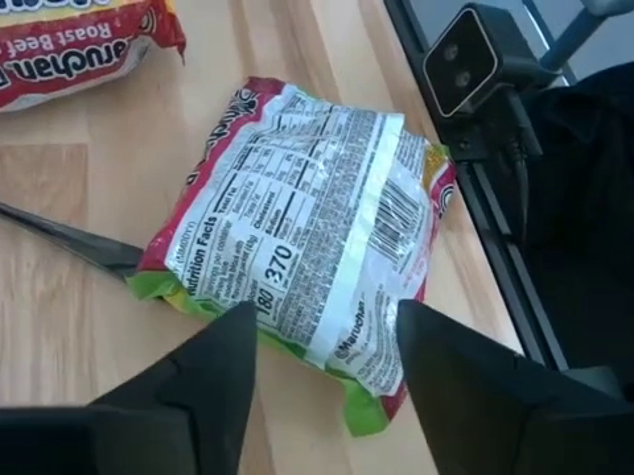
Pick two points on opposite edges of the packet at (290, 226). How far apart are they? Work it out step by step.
Physical span ~ 10.1 cm
Opposite edges: (192, 172), (419, 298)
Apparent span = sqrt((419 - 192)**2 + (298 - 172)**2) = 260 px
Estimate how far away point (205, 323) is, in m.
0.172
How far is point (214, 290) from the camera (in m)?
0.139
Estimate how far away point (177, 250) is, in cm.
13.9
